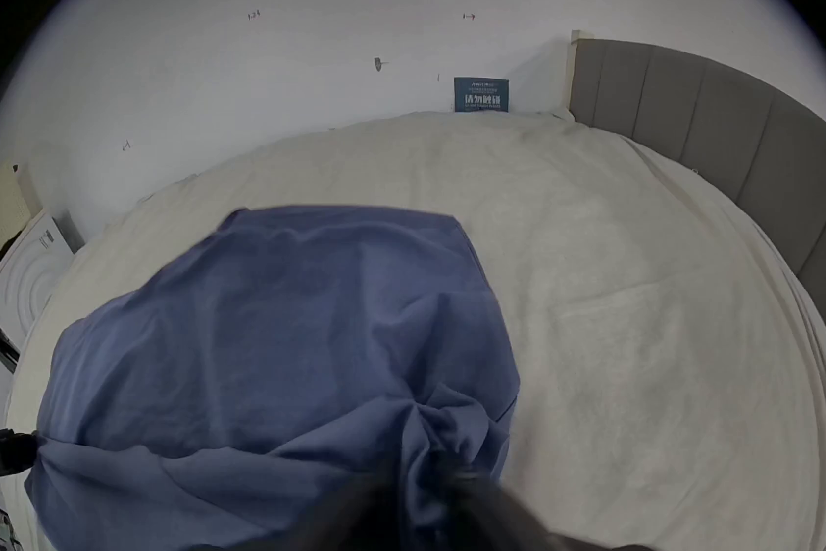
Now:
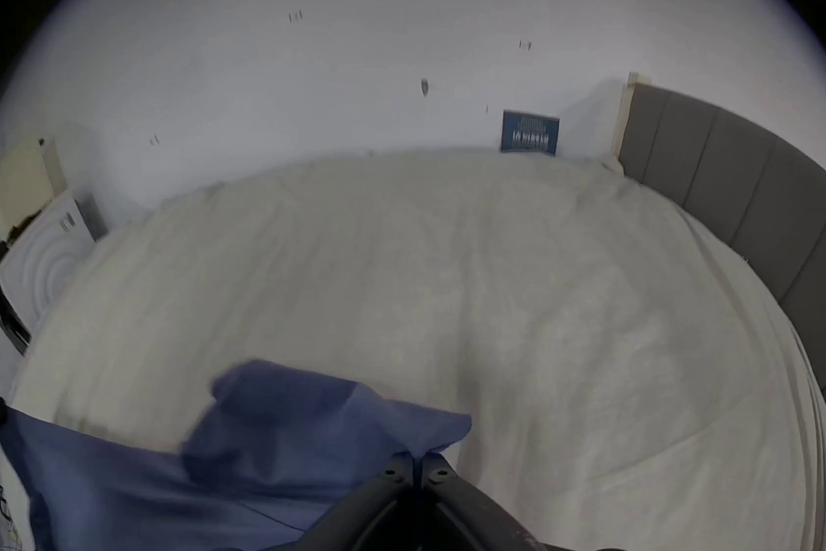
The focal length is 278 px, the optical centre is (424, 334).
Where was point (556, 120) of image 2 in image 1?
[506, 81]
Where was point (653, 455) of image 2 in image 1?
[613, 294]
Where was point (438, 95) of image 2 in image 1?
[390, 70]
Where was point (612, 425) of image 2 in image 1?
[561, 268]
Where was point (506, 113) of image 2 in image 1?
[457, 80]
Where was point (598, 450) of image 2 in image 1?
[550, 286]
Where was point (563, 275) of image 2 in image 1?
[502, 177]
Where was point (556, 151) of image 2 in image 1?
[508, 108]
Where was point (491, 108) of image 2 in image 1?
[442, 76]
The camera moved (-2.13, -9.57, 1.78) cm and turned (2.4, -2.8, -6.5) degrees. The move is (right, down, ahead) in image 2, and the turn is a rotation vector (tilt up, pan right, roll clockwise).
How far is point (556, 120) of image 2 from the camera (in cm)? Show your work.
Match in image 1: (506, 81)
Lens distortion: too large to triangulate
Estimated depth ≈ 60.1 cm
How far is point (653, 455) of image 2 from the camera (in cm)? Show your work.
Match in image 1: (613, 294)
Lens distortion: too large to triangulate
Estimated depth ≈ 14.7 cm
